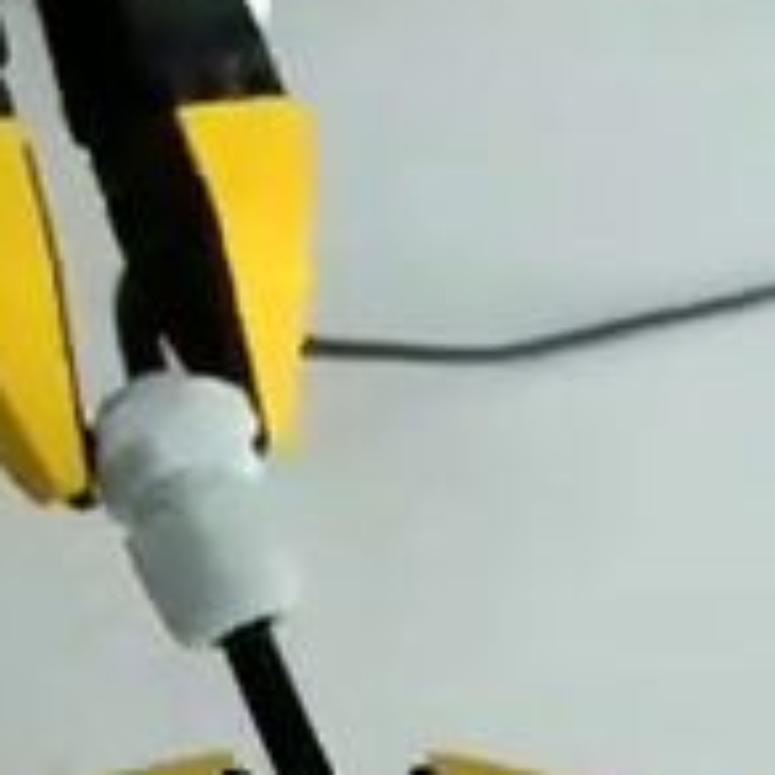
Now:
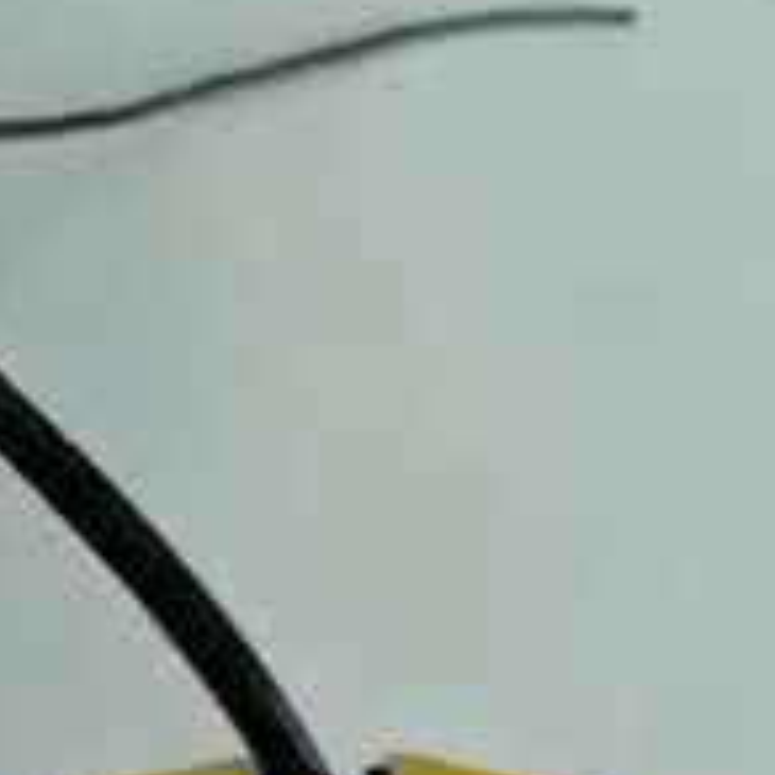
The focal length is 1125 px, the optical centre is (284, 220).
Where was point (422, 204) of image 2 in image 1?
[740, 485]
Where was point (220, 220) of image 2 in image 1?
[556, 453]
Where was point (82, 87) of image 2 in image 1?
[460, 283]
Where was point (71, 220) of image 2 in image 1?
[421, 414]
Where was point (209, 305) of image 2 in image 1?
[526, 533]
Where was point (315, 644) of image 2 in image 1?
out of view
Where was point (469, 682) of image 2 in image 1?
out of view
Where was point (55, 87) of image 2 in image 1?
[435, 276]
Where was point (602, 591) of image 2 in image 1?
out of view
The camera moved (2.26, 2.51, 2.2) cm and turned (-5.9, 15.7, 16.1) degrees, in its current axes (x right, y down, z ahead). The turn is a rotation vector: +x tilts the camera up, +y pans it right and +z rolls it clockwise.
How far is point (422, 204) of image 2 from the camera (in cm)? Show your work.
Match in image 1: (740, 485)
Lens distortion: too large to triangulate
Estimated depth ≈ 37.1 cm
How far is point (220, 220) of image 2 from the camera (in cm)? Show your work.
Match in image 1: (556, 453)
Lens distortion: too large to triangulate
Estimated depth ≈ 35.3 cm
